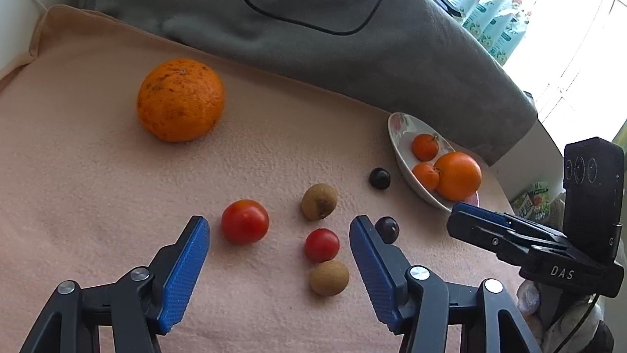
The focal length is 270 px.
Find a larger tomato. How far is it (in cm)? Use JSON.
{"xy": [245, 221], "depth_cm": 16.0}
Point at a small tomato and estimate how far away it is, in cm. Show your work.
Location: (322, 245)
Edge pixels: (303, 251), (339, 239)
Apparent size = √((339 − 303)² + (251 − 239)²) = 38 px
Physical size ≈ 2.7 cm
Depth = focal length × physical size / apparent size = 270 × 2.7 / 38 = 19.2 cm
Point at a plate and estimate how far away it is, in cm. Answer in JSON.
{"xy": [402, 126], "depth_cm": 35.6}
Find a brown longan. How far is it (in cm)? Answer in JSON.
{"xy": [329, 278], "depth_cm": 16.0}
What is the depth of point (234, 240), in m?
0.163
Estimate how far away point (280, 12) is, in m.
0.270
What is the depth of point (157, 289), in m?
0.068
